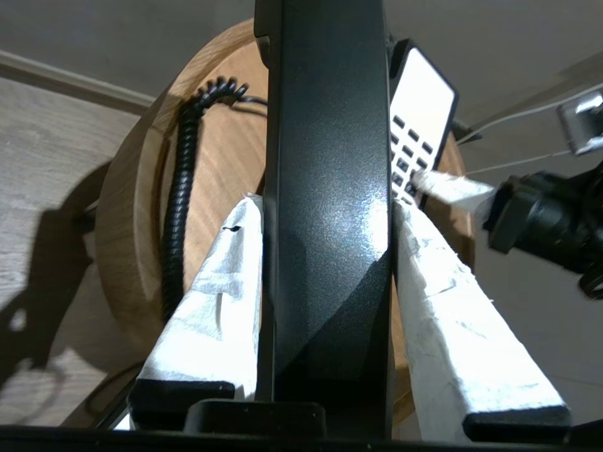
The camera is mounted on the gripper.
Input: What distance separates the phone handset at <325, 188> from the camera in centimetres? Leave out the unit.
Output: 10.4
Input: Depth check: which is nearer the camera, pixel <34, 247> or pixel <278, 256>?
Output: pixel <278, 256>
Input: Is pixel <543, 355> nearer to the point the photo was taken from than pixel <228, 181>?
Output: no
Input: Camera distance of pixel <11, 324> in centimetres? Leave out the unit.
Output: 68.3
